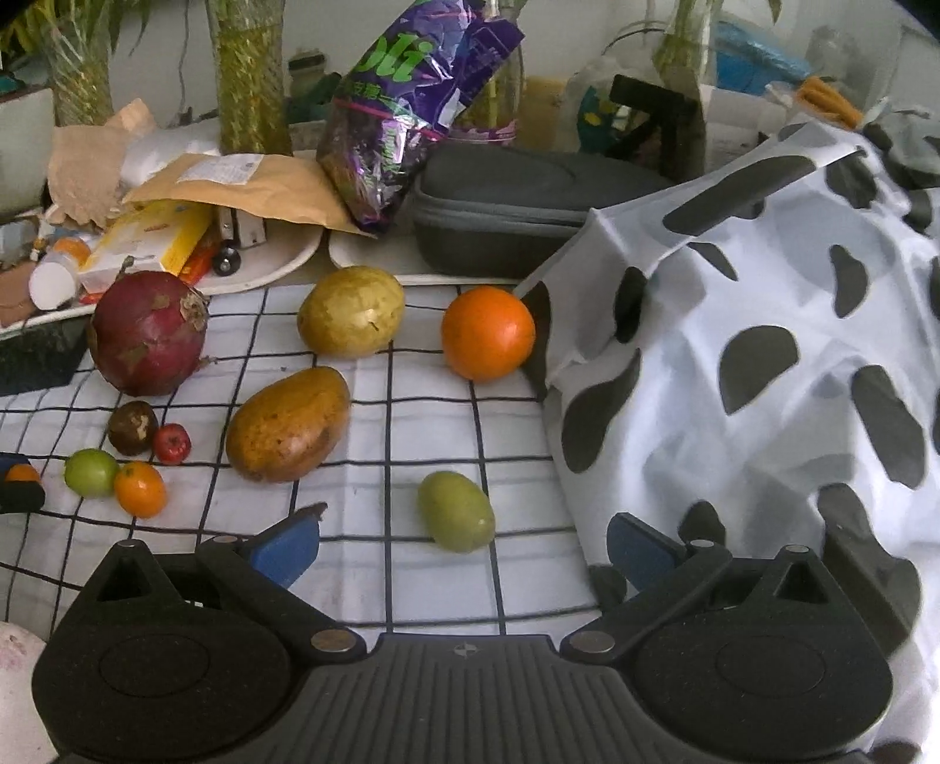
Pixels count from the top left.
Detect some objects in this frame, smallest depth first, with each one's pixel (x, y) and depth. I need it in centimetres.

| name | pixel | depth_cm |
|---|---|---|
| orange fruit | [140, 488] | 16.6 |
| green oval fruit | [459, 516] | 17.6 |
| brown mango | [284, 431] | 18.2 |
| red onion | [146, 334] | 18.7 |
| small red berry | [171, 443] | 19.2 |
| orange fruit | [487, 332] | 22.1 |
| green oval fruit | [353, 312] | 22.2 |
| dark gray zipper case | [479, 211] | 24.4 |
| purple plastic bag | [404, 96] | 25.9 |

